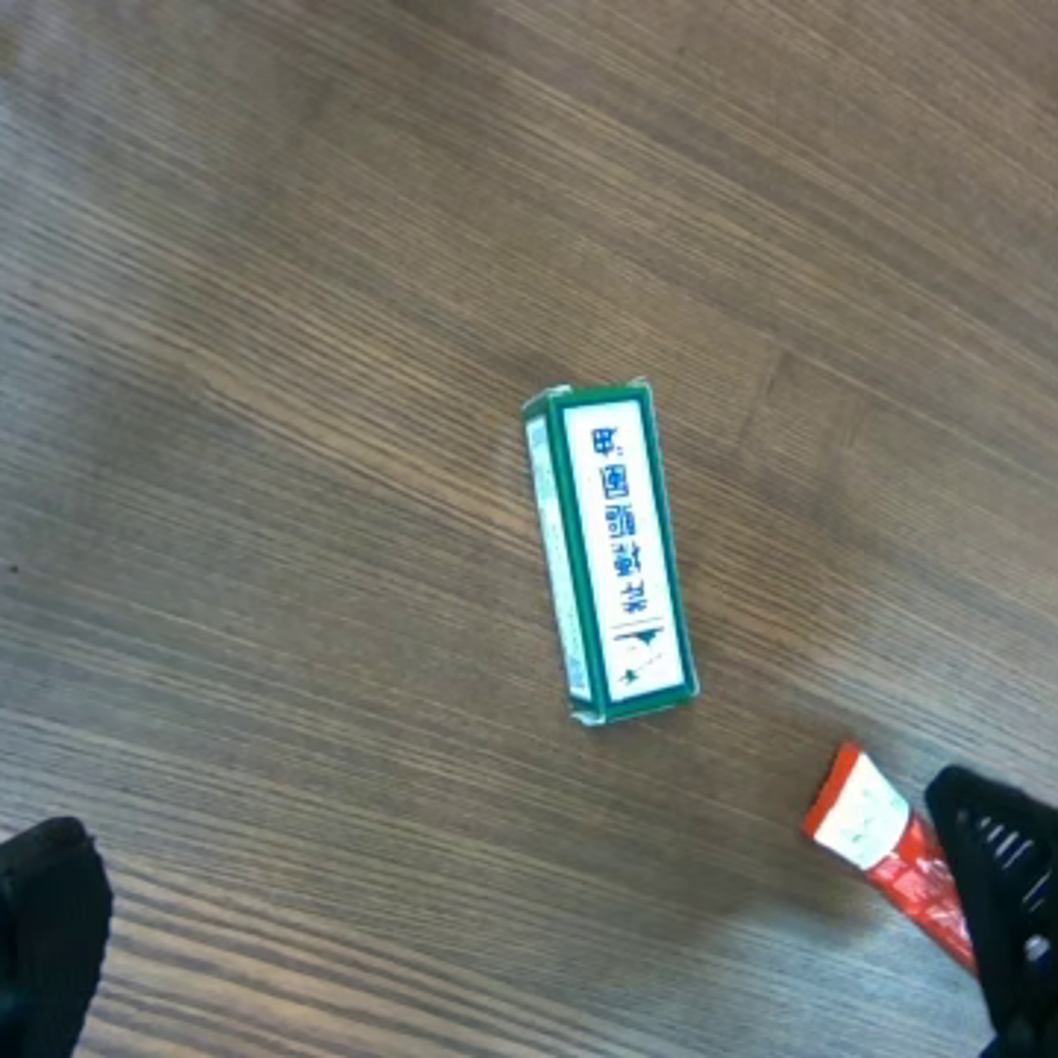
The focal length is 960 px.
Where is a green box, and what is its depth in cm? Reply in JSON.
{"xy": [592, 430], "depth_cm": 27.1}
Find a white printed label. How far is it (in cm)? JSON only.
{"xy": [618, 501], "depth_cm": 27.3}
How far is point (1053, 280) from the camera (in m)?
0.365
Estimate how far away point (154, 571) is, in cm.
25.7
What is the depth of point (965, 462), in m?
0.348
